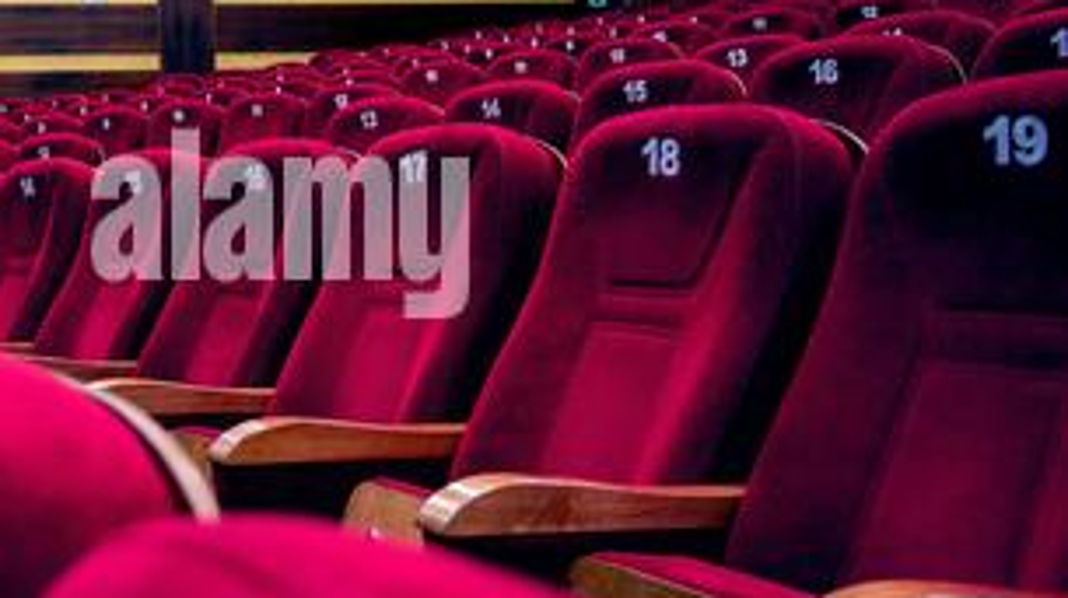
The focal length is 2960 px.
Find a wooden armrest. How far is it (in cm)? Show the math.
Location: (572, 508)
Opposite edges: (425, 508), (737, 508)
Span in pixels = 737 - 425 = 312 px
Actual span ≈ 35.6 cm
Depth = focal length · actual span / span in pixels = 2960 · 35.6 / 312 = 337.7 cm
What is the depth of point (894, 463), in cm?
330.8
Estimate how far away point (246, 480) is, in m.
3.946
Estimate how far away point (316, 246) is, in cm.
464.8
